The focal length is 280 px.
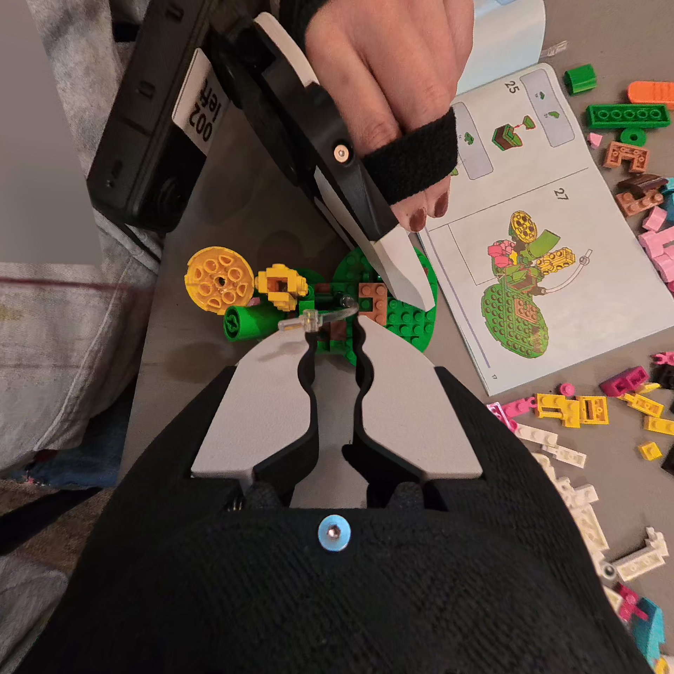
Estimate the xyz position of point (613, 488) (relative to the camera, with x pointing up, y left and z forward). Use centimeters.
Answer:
(-8.9, -16.2, 16.6)

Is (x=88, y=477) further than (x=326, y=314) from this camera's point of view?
Yes

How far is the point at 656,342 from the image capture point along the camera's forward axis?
0.174 m

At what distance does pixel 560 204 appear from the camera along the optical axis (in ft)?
0.611

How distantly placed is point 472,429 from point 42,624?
0.823ft

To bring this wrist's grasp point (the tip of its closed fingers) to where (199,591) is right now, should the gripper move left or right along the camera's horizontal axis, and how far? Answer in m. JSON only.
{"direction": "left", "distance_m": 0.021}

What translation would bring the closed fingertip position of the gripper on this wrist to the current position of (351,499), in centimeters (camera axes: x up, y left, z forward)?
(-10.8, -0.9, 2.9)

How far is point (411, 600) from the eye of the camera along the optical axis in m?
0.042

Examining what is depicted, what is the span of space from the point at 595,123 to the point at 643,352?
0.500ft

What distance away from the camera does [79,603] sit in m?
0.045

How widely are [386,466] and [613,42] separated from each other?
32.6 centimetres

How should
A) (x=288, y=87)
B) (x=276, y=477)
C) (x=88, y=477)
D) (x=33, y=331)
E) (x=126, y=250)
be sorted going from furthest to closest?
(x=88, y=477) > (x=126, y=250) > (x=33, y=331) > (x=288, y=87) > (x=276, y=477)

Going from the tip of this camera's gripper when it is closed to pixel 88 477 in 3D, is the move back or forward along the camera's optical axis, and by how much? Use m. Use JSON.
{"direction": "forward", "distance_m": 0.175}

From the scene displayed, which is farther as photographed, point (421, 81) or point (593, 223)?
point (593, 223)

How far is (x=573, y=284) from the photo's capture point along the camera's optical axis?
7.10 inches

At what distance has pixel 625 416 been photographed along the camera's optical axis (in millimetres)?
170

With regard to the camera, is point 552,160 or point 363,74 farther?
point 552,160

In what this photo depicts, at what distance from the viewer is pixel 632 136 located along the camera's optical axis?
0.620 ft

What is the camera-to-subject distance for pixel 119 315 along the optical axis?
0.627ft

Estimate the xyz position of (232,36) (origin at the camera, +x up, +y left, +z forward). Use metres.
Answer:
(0.110, 0.038, 0.103)

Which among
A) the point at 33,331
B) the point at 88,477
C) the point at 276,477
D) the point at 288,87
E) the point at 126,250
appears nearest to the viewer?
the point at 276,477

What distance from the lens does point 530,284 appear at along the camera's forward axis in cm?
18.2

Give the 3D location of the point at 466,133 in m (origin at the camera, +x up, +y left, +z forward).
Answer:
(0.139, -0.088, 0.192)

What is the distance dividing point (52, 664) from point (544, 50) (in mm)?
349

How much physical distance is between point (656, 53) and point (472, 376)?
259mm

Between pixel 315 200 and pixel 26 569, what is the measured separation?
279mm

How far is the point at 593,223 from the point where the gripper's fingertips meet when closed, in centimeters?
18.3
